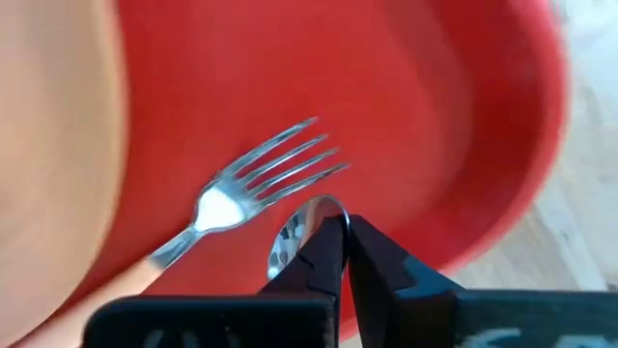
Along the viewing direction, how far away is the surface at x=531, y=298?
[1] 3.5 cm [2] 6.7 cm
1
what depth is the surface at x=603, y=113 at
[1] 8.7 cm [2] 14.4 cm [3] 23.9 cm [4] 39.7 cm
2
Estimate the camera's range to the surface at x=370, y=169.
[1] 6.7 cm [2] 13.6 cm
2
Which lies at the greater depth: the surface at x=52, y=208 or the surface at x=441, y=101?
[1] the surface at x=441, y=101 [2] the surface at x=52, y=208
1
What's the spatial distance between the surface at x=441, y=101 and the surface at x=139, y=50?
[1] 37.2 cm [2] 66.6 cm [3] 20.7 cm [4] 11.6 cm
4
